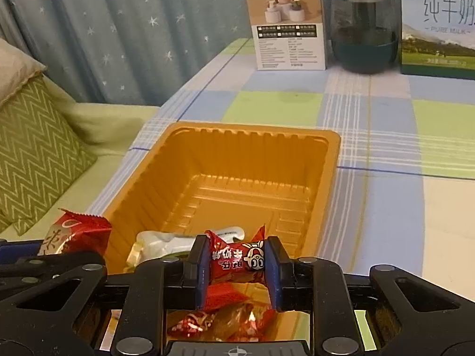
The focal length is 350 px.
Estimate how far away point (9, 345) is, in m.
0.049
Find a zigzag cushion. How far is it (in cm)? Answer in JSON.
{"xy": [25, 156], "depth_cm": 93.6}
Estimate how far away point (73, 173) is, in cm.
106.3
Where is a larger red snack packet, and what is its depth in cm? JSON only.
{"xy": [77, 230], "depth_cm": 17.9}
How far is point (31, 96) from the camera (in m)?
0.977
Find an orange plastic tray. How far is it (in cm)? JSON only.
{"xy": [205, 175], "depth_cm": 45.9}
